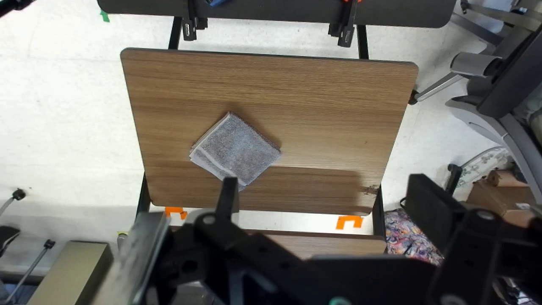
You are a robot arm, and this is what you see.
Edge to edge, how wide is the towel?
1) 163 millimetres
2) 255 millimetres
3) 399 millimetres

1)

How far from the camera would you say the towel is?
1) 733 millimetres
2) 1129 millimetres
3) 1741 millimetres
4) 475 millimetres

1)

